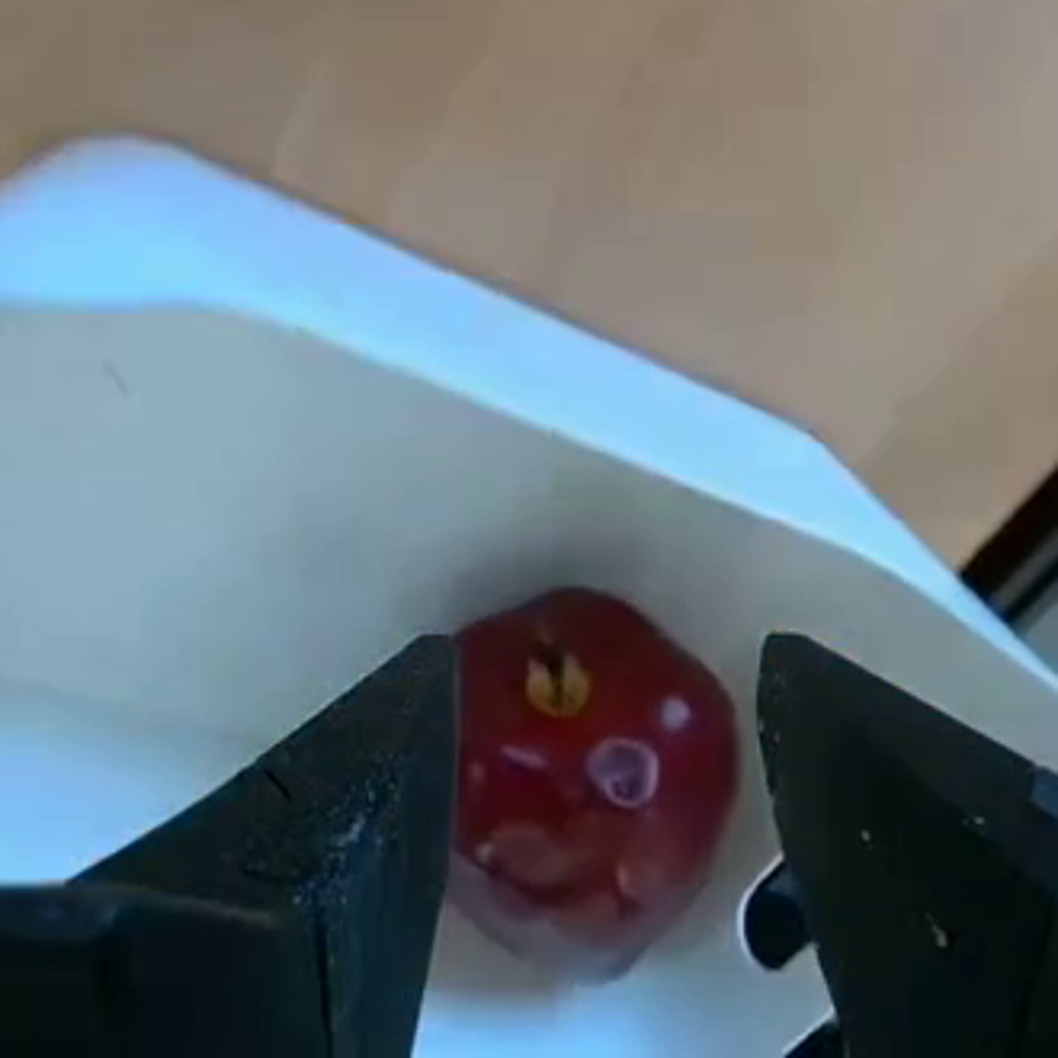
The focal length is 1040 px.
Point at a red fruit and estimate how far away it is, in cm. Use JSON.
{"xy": [581, 755], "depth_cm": 17.7}
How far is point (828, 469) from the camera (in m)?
0.21
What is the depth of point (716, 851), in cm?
20.0
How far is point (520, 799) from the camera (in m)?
0.18
